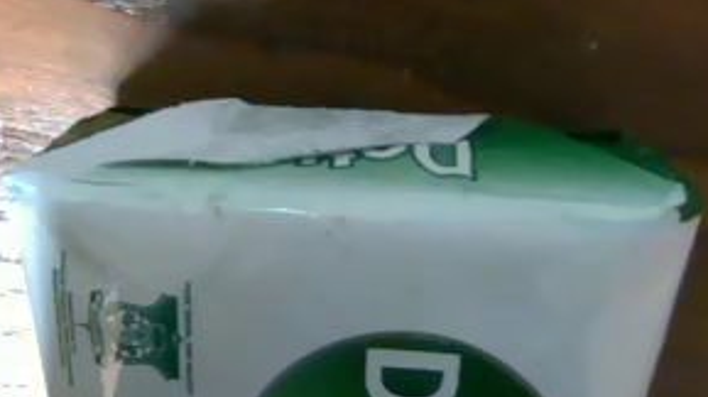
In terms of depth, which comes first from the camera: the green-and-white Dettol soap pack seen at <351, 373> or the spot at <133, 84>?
The green-and-white Dettol soap pack seen at <351, 373>.
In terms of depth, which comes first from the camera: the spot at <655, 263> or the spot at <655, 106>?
The spot at <655, 263>.
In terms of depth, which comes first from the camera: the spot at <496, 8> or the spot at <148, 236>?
The spot at <148, 236>.
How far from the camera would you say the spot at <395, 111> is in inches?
3.1 in.
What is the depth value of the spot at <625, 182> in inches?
2.4 in.
